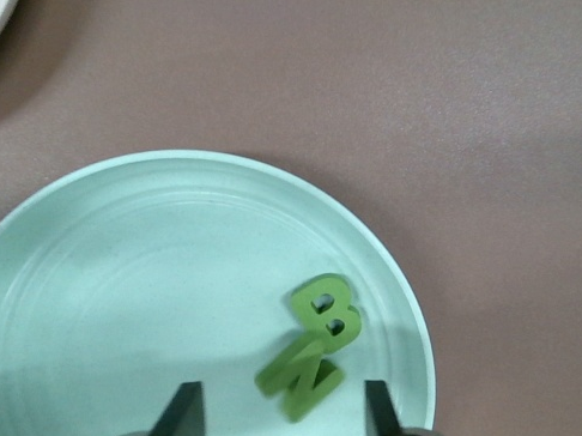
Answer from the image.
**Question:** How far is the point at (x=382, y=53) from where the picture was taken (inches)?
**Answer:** About 7.7 inches.

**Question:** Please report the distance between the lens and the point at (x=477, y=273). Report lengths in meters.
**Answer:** About 0.206 meters.

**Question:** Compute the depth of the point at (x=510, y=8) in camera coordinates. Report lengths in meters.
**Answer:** Looks like 0.193 meters.

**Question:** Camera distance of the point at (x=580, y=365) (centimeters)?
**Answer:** Maybe 20.9 centimeters.

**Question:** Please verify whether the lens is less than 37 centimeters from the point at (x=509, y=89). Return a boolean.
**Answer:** True

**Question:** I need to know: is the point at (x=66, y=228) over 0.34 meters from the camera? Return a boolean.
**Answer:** False

